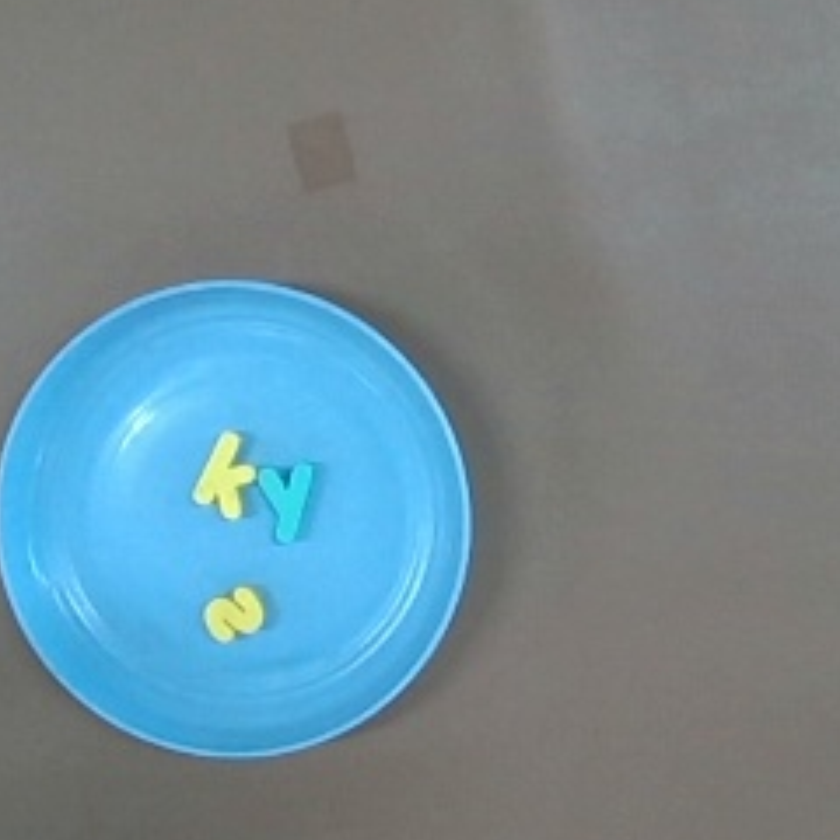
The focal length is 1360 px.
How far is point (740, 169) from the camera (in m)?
0.567
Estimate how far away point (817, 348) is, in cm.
57.0
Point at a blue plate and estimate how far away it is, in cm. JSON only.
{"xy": [120, 565], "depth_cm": 57.8}
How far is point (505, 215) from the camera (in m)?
0.572
